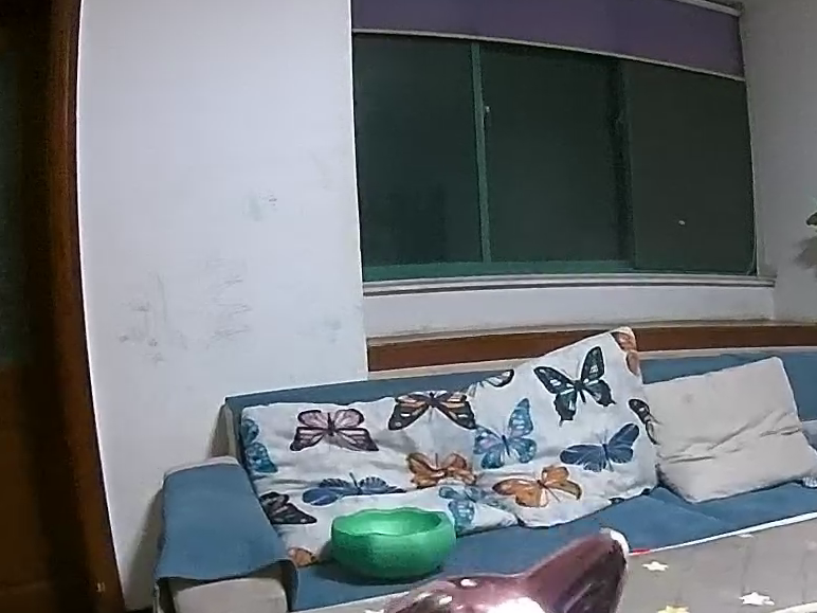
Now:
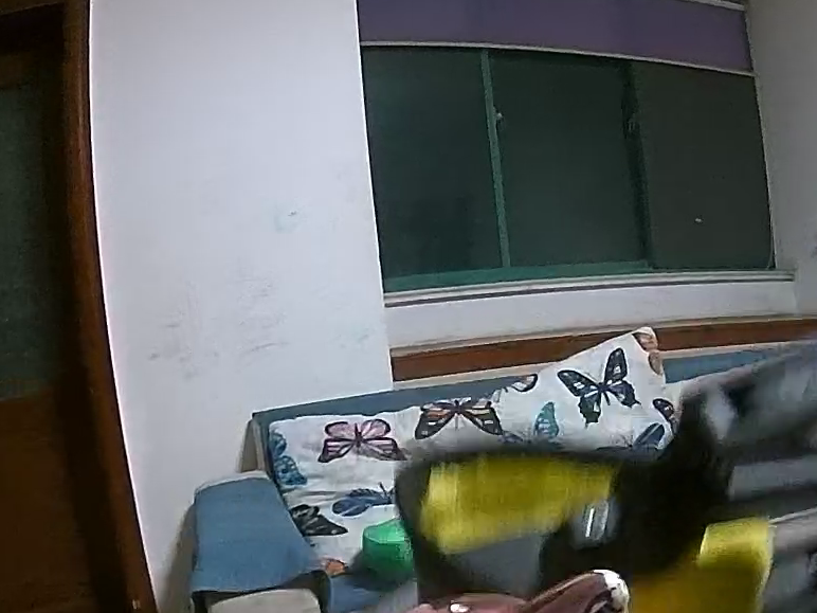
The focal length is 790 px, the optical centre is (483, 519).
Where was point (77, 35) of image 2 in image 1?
[66, 10]
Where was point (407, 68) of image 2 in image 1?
[398, 57]
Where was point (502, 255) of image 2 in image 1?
[482, 249]
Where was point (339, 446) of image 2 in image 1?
[311, 434]
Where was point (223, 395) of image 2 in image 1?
[192, 381]
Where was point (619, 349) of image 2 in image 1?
[597, 348]
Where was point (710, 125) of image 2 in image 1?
[697, 128]
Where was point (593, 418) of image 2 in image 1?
[568, 416]
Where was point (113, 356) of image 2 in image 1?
[86, 336]
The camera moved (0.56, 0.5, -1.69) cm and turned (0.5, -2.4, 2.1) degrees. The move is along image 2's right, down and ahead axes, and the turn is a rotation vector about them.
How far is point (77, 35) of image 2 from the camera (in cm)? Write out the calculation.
Match in image 1: (66, 10)
Lens distortion: too large to triangulate
Estimated depth ≈ 176.0 cm
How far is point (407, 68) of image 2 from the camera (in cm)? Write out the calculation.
Match in image 1: (398, 57)
Lens distortion: too large to triangulate
Estimated depth ≈ 280.7 cm
